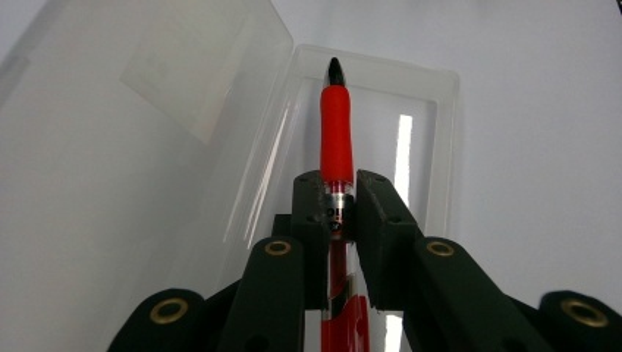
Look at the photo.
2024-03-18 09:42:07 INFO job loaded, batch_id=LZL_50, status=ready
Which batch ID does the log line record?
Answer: The log line records the batch ID LZL_50.
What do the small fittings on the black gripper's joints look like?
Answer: Brass-coloured rings
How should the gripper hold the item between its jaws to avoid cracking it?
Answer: Gently but firmly, around the barrel
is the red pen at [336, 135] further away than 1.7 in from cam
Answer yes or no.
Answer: yes
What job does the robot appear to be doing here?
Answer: Picking up or placing a pen
